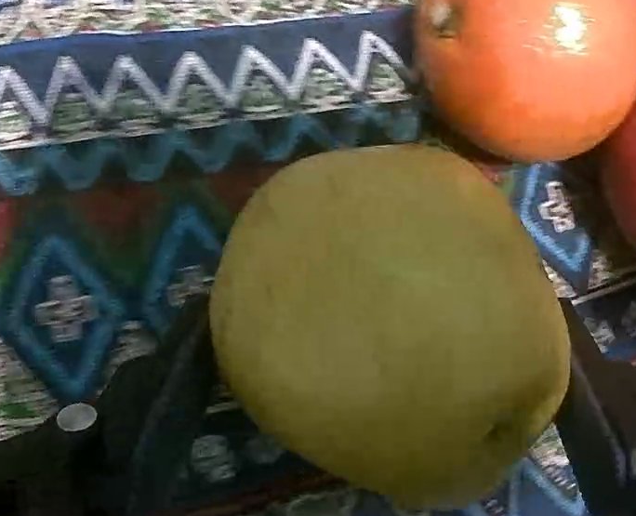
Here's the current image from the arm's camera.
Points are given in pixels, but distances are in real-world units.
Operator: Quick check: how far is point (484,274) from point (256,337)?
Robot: Roughly 3.7 cm.
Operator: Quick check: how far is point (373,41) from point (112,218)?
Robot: Roughly 9.3 cm.
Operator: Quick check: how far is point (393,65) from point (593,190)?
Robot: Roughly 7.6 cm.
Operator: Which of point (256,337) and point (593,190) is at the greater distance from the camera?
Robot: Point (593,190).
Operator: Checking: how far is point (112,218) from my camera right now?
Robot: Somewhere near 13.9 cm.
